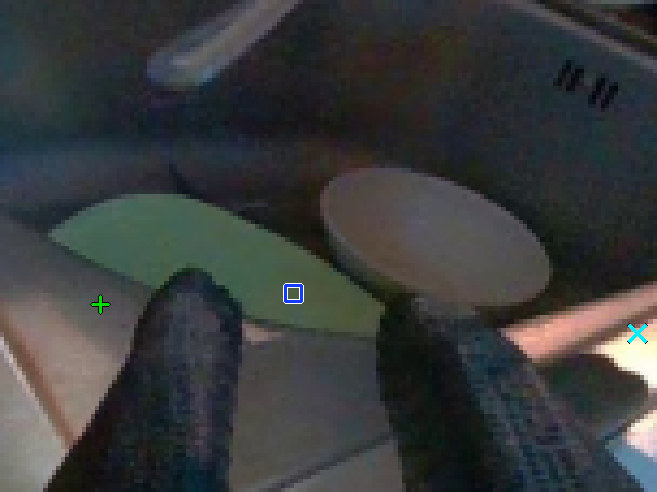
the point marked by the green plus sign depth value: 155 mm
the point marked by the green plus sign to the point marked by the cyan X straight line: 150 mm
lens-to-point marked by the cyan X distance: 219 mm
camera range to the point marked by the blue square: 463 mm
